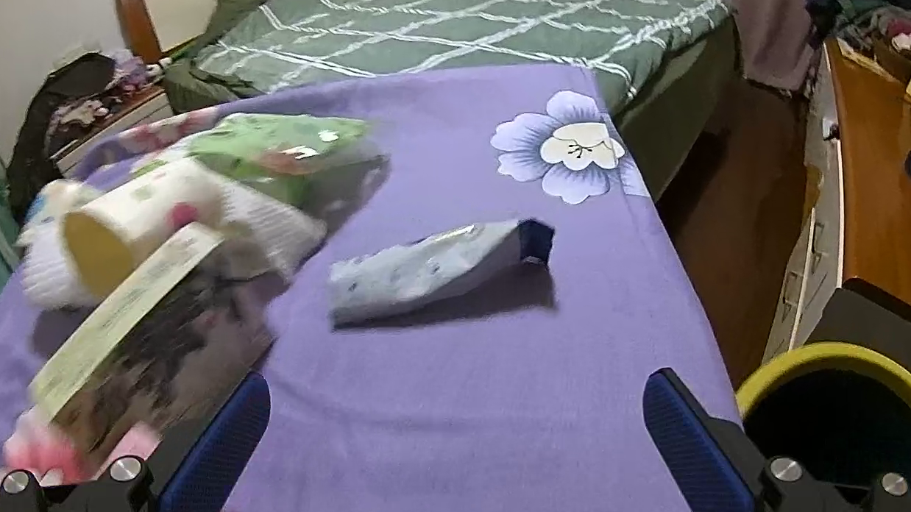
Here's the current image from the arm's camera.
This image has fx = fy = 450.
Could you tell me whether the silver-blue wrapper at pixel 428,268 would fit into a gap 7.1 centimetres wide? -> Yes.
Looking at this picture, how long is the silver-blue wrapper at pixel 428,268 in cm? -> Estimated 12.1 centimetres.
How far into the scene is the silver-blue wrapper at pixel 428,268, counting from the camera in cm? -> Estimated at 23.1 centimetres.
